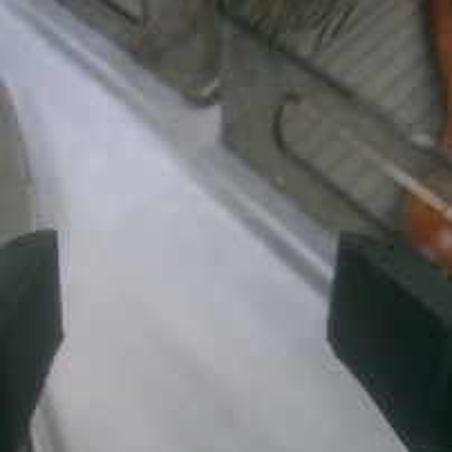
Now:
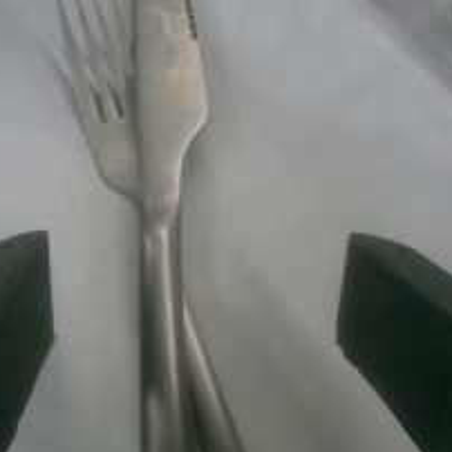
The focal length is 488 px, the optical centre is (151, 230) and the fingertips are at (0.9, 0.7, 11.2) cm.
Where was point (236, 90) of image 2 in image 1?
[67, 211]
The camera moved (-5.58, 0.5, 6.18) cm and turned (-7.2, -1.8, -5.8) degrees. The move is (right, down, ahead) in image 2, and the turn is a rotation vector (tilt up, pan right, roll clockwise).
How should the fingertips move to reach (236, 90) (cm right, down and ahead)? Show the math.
Match in image 1: (67, 211)
Lens distortion: small
With the camera's turn undone = (67, 211) rotated by (7.2, 1.8, 5.8) degrees = (87, 142)
Shift in x = 87 − 236 = -149 px
Pixels from centre = 87 − 151 = -64 px
Depth = (focal length × move right − pixels from centre × move ahead) ÷ shift = (488 × (-5.58) − (-64) × 6.18) ÷ (-149) = (-2723.04 − (-395.52)) ÷ (-149) = -2327.52 ÷ (-149) = 15.6 cm
Right of the camera = (x − centre x) × depth ÷ focal length = (236 − 151) × 15.6 ÷ 488 = 2.7 cm
Down from the camera = (y − centre y) × depth ÷ focal length = (90 − 230) × 15.6 ÷ 488 = -4.5 cm
From the fingertips = (right, down, depth) − fingertips = (2.7, -4.5, 15.6) − (0.9, 0.7, 11.2) = (1.8, -5.2, 4.4) cm
Between the fingers? no
